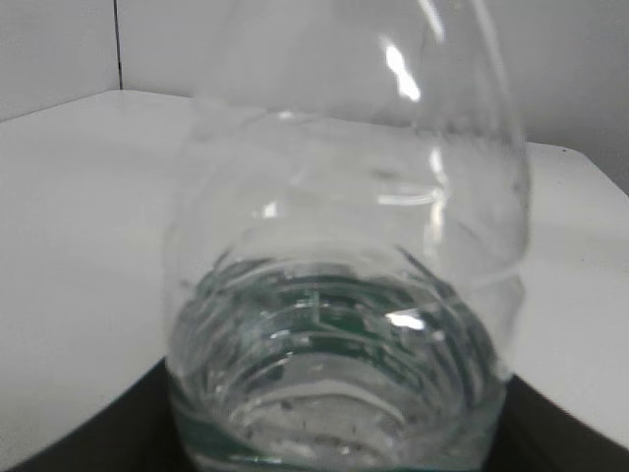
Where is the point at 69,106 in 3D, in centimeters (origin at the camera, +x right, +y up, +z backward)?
(-26.5, 12.2, -52.6)

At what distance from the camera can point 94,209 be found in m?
0.316

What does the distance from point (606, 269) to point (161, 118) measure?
0.430 m

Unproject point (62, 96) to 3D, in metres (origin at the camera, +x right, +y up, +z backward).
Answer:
(-0.277, 0.135, -0.537)

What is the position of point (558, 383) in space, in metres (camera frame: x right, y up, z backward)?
(0.104, -0.069, -0.208)

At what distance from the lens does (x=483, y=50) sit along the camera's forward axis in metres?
0.481

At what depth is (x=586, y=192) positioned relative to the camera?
1.355 ft

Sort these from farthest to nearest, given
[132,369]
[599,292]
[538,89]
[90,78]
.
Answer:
[90,78]
[538,89]
[599,292]
[132,369]

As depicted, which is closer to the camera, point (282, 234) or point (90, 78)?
point (282, 234)

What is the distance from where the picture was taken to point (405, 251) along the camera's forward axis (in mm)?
299

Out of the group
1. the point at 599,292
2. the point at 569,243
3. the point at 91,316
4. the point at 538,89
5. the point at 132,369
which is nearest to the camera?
the point at 132,369

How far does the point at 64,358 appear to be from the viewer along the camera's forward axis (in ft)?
0.646

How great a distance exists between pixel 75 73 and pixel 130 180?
0.261 meters

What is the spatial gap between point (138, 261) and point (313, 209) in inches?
4.86

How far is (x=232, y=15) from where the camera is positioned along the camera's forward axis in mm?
552

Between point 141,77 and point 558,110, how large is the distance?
49.0 cm

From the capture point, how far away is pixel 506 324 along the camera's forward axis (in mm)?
240

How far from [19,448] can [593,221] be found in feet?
1.216

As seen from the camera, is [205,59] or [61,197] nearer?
[61,197]

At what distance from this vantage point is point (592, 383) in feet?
0.686

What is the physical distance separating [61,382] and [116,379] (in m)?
0.020

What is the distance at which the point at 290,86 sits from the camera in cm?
50.2

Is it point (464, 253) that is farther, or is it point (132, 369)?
point (464, 253)
